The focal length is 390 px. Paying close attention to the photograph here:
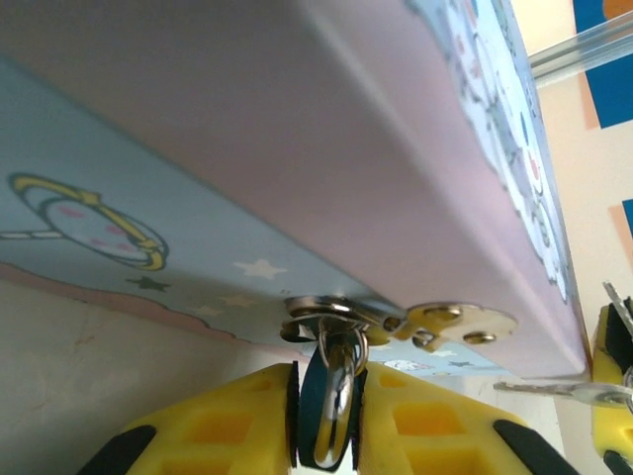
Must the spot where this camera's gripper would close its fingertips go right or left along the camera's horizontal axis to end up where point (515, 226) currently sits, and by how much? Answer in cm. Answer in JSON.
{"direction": "right", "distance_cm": 3.0}

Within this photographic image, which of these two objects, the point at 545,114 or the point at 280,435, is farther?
the point at 545,114

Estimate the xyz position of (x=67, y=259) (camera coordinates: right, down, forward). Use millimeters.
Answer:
(-40, 4, 62)

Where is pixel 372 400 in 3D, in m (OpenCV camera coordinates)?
(0.010, 0.030, 0.071)

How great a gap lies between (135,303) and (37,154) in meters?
0.044

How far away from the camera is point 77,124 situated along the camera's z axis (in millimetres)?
36

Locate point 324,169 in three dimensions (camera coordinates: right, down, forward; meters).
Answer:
(0.001, -0.007, 0.040)

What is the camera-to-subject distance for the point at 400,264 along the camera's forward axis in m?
0.057

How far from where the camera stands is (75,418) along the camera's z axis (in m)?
0.068

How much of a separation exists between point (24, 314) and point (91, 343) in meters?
0.013

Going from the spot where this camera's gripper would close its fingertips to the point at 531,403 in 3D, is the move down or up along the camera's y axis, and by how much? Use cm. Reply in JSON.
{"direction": "down", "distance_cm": 12.9}

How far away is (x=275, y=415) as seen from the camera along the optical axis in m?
0.067

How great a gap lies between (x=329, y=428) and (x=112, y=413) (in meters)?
0.041

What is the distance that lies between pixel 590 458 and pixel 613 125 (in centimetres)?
45.0

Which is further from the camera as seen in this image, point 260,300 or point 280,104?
point 260,300

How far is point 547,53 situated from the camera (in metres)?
0.588

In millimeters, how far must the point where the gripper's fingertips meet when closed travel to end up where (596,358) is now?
67

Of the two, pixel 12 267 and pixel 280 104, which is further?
pixel 12 267

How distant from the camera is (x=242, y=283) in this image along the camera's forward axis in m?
0.067

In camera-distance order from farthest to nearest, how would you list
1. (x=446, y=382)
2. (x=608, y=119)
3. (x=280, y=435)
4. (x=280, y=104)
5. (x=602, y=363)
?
(x=608, y=119) → (x=446, y=382) → (x=602, y=363) → (x=280, y=435) → (x=280, y=104)

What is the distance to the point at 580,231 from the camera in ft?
1.788

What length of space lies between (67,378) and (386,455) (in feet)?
0.183

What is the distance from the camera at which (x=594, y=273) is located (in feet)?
1.725

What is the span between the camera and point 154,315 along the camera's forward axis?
0.268 ft

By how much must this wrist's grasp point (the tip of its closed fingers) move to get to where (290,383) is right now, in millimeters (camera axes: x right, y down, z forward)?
(-7, -5, -15)

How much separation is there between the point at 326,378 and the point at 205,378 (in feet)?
0.115

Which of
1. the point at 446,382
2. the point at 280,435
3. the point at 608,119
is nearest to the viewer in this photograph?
the point at 280,435
